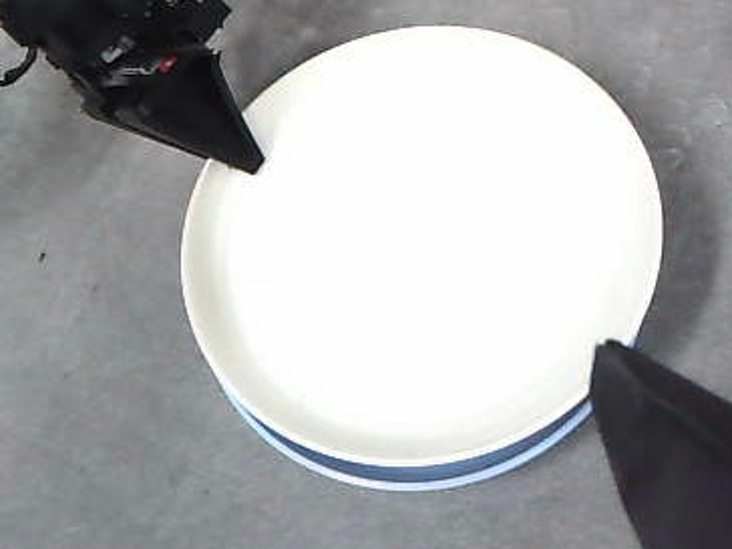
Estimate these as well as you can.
Operator: is the white plate at pixel (423, 238) thinner than 47 centimeters across
Write 1 for yes and 0 for no.
Robot: 1
Operator: Measure the white plate at pixel (423, 238) to the blue plate at pixel (407, 475), straight line. Round it.
Robot: About 10 centimeters.
